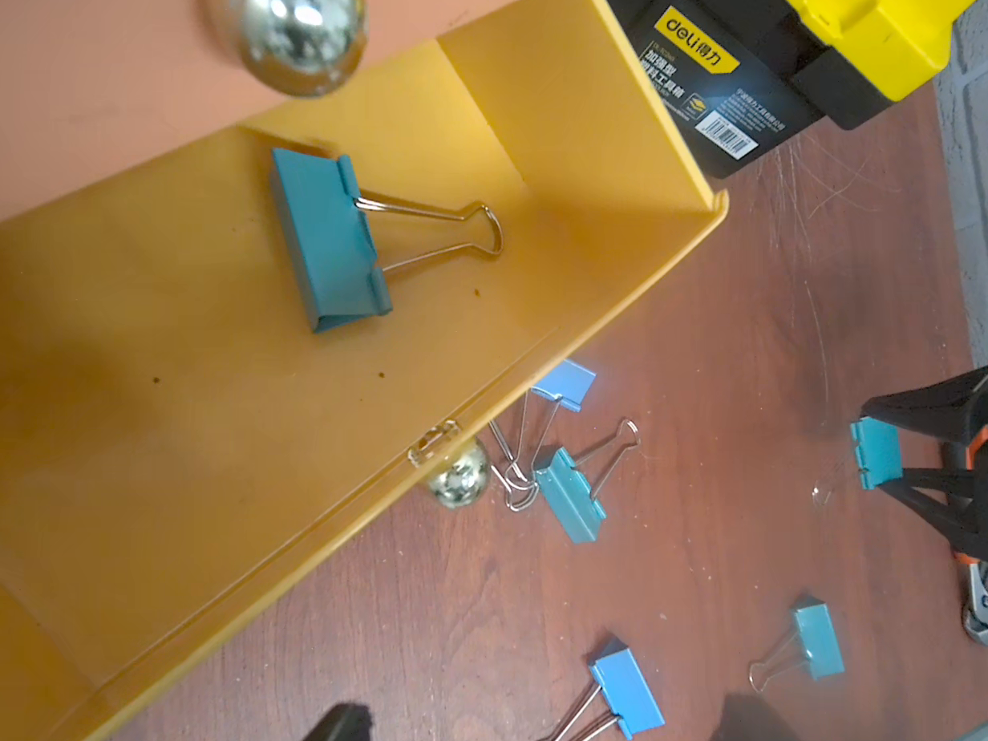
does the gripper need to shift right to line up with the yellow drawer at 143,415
nope
